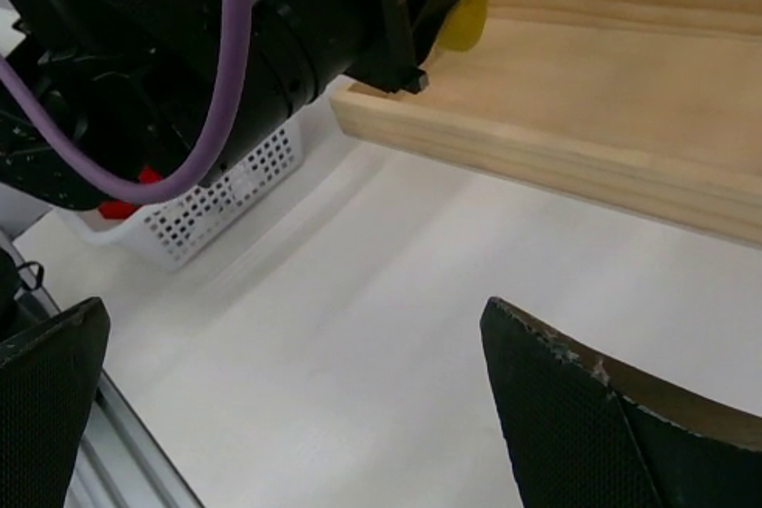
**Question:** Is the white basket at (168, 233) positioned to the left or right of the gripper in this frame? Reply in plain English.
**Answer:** Going by the photo, left.

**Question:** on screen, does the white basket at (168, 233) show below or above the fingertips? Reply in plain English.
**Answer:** In the photo, the white basket at (168, 233) is above the fingertips.

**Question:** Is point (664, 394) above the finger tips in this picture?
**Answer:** No.

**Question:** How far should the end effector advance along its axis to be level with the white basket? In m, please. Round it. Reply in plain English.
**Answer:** Approx. 0.27 meters.

